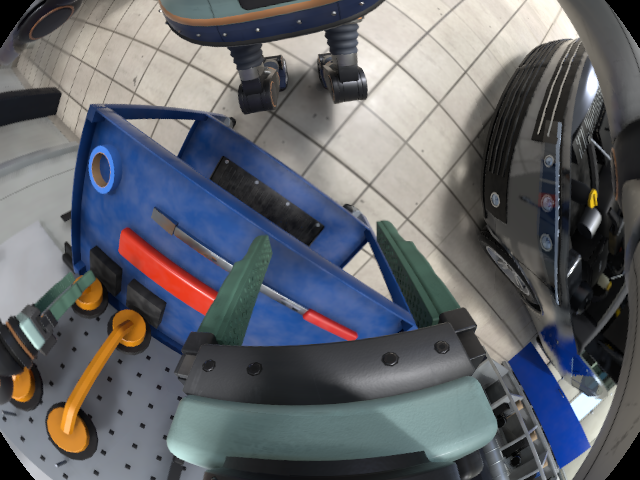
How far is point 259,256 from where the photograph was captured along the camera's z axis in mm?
140

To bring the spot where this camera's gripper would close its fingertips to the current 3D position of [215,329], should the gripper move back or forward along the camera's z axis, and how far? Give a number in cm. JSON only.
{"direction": "back", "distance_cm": 8.7}

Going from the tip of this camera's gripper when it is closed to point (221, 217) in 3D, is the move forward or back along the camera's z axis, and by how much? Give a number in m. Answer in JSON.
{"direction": "forward", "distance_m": 0.188}

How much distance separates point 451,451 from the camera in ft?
0.08

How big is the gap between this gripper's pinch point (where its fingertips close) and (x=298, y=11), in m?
0.29

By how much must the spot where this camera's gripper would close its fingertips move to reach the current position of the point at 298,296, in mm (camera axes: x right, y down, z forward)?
(-44, 112, 261)

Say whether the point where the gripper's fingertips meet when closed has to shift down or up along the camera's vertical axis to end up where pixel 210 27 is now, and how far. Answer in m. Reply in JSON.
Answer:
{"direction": "up", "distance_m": 0.283}

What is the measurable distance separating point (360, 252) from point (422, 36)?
1.31 metres

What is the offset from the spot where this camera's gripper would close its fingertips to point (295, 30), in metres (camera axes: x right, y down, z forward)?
(-0.036, -0.290, 0.047)

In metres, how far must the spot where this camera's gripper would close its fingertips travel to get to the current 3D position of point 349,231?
0.76

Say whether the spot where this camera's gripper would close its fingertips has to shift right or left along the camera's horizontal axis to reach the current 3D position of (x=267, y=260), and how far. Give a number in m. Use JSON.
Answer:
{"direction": "left", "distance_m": 0.039}

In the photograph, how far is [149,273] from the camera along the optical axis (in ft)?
1.23

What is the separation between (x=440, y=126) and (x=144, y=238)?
132.7 centimetres

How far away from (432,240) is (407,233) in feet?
0.62

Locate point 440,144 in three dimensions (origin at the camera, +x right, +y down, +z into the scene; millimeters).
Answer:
(653, -517, 1021)

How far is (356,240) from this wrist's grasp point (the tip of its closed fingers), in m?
0.78

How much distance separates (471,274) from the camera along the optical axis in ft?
4.60

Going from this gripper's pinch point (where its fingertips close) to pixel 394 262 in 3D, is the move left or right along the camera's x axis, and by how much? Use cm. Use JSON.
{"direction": "right", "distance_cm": 4.0}

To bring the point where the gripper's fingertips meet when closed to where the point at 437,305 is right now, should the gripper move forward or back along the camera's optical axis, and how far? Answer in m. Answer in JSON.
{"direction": "back", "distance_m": 0.091}

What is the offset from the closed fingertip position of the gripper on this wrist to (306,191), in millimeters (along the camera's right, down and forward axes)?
(-54, -183, 673)
